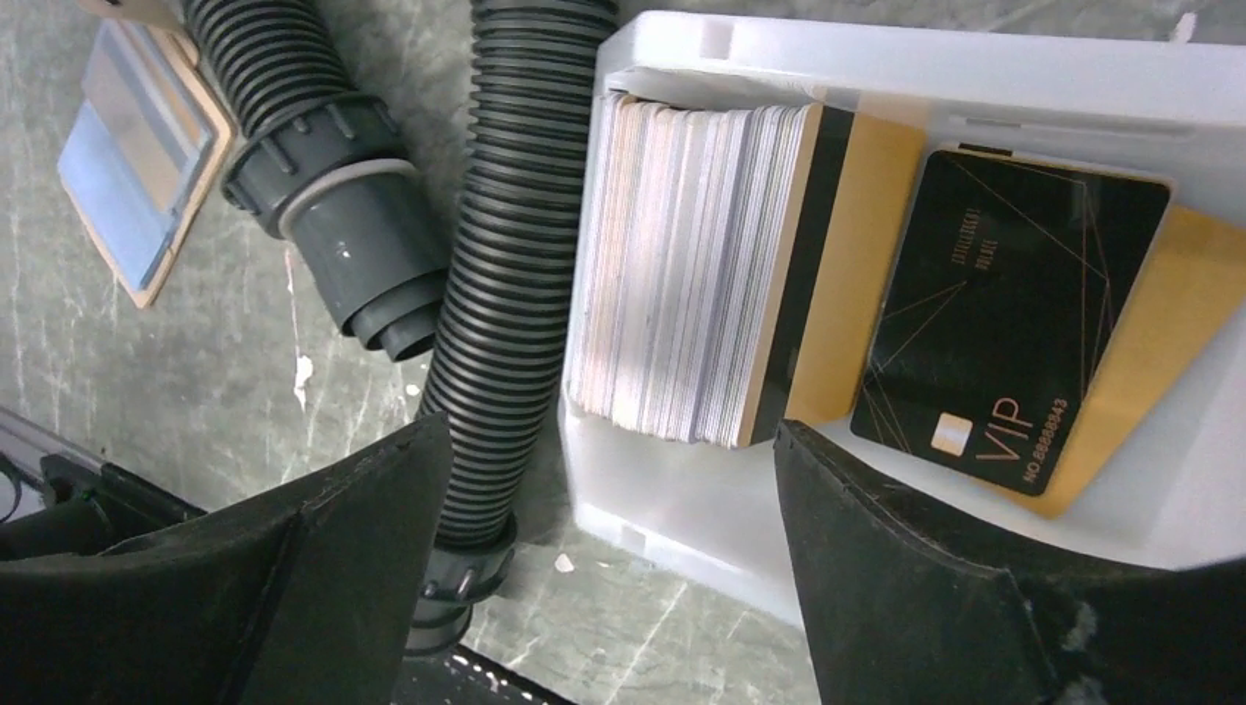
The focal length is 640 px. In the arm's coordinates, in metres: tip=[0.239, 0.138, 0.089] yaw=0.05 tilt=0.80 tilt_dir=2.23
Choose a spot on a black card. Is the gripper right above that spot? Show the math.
Black card: at (1032, 234)
Where the gripper would land: (661, 400)
Error right in the picture ≈ 0.080 m
Error up in the picture ≈ 0.044 m
Picture right, in the arm's axes = (cos(yaw), sin(yaw)) = (cos(0.05), sin(0.05)) = (0.999, 0.050)
Picture up, in the arm's axes = (-sin(yaw), cos(yaw)) = (-0.050, 0.999)
Move = error right * picture right + error up * picture up = 0.080 * (0.999, 0.050) + 0.044 * (-0.050, 0.999) = (0.078, 0.048) m
New position = tip + move = (0.239, 0.138) + (0.078, 0.048) = (0.317, 0.186) m
Length of the move = sqrt(0.078^2 + 0.048^2) = 0.092 m
Lined up (within 0.02 m)? 0.092 >= 0.02, so no
